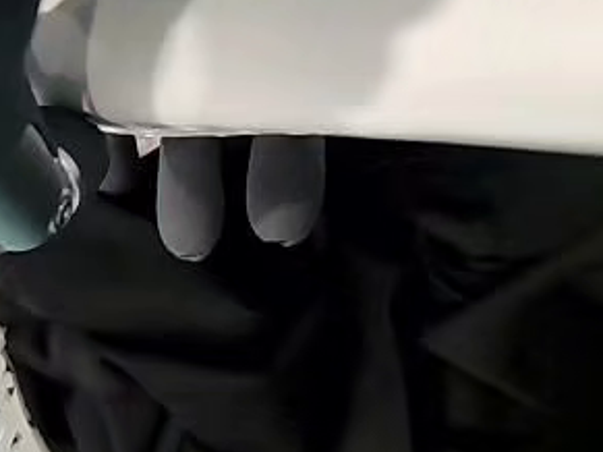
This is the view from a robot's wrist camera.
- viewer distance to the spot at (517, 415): 17.4 cm.
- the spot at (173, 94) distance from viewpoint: 10.3 cm.
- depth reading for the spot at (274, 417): 16.7 cm.
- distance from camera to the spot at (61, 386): 18.6 cm.
